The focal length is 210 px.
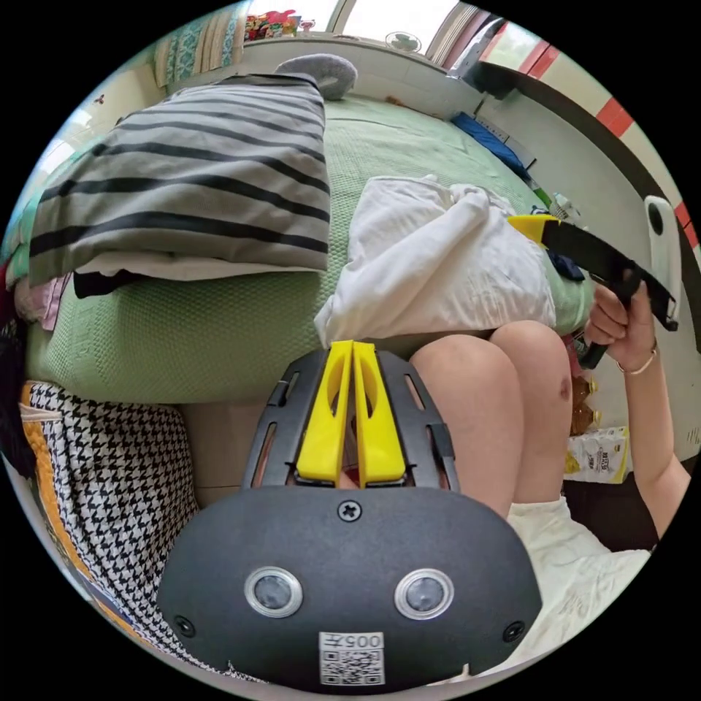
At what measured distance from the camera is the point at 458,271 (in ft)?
0.780

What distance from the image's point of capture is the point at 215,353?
0.179 m

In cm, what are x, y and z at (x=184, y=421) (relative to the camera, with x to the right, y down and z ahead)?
(-46.9, 18.0, 43.8)

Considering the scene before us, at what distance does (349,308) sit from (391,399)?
0.118 meters

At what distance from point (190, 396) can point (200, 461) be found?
1.382 feet

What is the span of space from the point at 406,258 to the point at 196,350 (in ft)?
0.784

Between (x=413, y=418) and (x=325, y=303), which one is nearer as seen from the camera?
(x=413, y=418)

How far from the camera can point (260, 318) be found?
0.612 feet

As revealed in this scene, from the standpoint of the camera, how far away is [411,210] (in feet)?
0.821

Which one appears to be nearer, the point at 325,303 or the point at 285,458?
the point at 285,458

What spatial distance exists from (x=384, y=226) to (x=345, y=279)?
10.6 centimetres

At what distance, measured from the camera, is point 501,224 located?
0.306 meters

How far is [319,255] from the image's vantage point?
0.171 meters

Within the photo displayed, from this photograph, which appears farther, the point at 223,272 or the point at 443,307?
the point at 443,307

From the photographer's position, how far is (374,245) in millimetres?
220

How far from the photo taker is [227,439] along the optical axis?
475mm

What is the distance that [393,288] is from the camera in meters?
0.190

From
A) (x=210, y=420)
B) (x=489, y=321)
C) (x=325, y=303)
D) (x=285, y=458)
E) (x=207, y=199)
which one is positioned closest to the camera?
(x=285, y=458)

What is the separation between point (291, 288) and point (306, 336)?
0.051 meters

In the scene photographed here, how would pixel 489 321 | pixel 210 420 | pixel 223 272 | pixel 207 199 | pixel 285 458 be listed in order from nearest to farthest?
pixel 285 458, pixel 207 199, pixel 223 272, pixel 489 321, pixel 210 420

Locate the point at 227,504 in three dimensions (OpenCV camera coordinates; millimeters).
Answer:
(-37, 44, 45)

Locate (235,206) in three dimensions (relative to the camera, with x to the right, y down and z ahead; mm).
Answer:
(-81, -103, 104)

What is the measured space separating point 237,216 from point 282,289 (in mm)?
91
